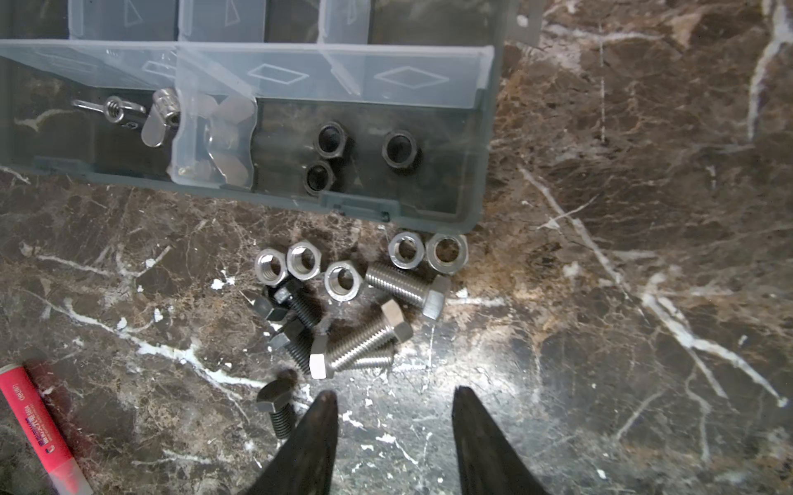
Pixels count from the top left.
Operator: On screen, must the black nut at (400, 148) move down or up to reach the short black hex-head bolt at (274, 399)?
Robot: Down.
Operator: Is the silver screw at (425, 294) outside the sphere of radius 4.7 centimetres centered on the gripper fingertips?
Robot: Yes.
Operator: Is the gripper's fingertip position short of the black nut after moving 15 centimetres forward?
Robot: No.
